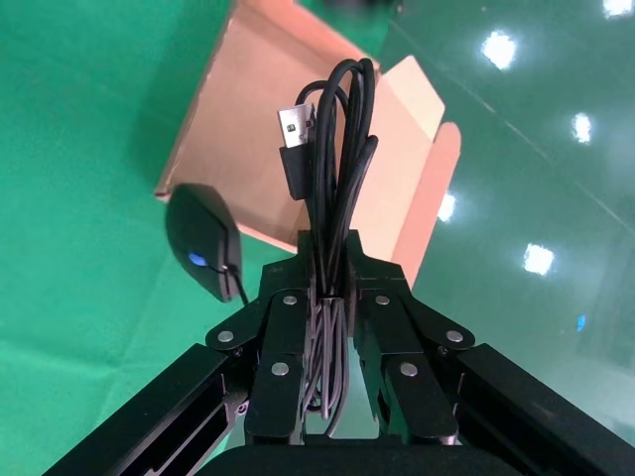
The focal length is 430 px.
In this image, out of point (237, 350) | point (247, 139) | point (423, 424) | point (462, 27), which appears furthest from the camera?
point (462, 27)

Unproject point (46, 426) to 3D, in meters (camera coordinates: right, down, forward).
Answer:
(-0.263, 0.183, 0.405)

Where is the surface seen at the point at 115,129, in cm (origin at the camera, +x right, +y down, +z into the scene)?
(-19.4, -10.4, 40.9)

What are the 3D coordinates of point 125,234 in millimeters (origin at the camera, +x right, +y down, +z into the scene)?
(-192, -3, 425)

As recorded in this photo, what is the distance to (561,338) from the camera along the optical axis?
2.928 ft

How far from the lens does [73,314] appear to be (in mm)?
408

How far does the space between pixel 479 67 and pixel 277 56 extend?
351 mm

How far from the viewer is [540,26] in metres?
0.734

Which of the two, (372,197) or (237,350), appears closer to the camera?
(237,350)

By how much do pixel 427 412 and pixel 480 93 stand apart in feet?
2.259

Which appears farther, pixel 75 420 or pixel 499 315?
pixel 499 315

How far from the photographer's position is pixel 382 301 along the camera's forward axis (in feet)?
0.372

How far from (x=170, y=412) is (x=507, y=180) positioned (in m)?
0.755

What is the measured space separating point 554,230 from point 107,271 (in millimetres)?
774

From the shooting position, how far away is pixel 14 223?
0.374m

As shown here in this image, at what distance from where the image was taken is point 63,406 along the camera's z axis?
412 millimetres

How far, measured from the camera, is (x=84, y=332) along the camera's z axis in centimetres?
41.5

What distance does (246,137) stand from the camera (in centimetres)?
47.5

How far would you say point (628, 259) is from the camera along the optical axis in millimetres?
1009

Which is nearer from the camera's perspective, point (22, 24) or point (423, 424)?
point (423, 424)

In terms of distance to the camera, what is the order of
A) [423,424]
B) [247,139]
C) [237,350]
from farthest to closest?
[247,139]
[237,350]
[423,424]

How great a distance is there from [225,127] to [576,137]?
2.299 feet

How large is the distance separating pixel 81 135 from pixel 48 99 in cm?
3.9
